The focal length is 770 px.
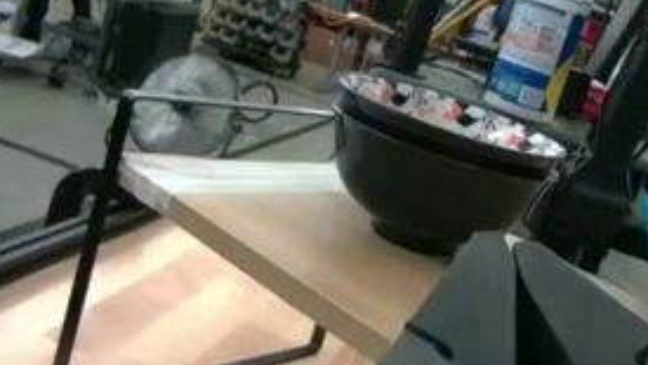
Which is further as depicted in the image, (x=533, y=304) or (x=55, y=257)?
(x=55, y=257)

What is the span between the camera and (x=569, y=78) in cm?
77.1

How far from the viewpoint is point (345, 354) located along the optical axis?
498 millimetres

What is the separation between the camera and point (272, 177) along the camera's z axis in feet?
1.375

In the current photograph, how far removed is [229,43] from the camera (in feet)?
8.404

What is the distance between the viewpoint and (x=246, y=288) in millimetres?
556

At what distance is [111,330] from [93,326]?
0.011 meters

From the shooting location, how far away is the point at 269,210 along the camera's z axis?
37.0 centimetres

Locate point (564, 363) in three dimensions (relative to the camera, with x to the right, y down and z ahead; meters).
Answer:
(0.023, 0.018, 0.072)

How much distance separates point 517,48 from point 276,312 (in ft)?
1.359

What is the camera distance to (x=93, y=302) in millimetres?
492

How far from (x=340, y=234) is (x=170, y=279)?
21.4 centimetres

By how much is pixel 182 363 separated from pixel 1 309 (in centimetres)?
10.8

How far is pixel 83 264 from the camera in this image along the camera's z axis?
0.365 meters

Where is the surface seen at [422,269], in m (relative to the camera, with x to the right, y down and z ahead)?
(0.046, 0.040, 0.350)

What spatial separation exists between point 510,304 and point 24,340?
16.40 inches

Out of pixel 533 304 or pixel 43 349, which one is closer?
pixel 533 304

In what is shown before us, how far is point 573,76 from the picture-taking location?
2.529 feet

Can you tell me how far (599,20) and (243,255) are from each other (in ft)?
1.981

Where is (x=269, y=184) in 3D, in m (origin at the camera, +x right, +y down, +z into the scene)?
(-0.026, 0.001, 0.404)
